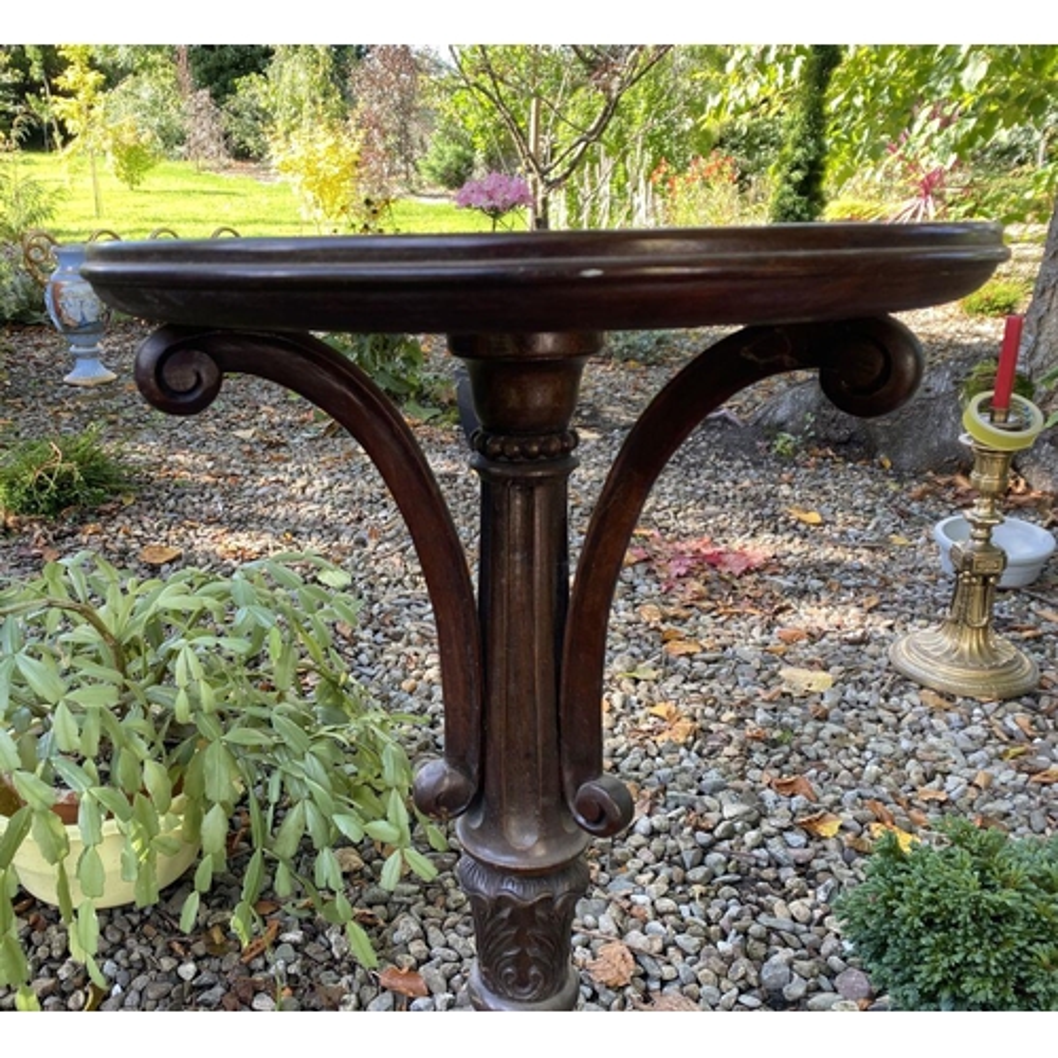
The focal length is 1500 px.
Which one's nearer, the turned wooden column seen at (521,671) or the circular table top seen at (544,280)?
The circular table top is in front.

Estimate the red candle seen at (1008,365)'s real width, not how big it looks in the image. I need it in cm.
The red candle seen at (1008,365): about 1.9 cm.

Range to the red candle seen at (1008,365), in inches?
64.5 in from the camera.

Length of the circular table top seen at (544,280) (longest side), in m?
Roughly 0.494 m at its longest.

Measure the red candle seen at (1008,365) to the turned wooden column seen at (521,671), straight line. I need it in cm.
That's roughly 86.3 cm.

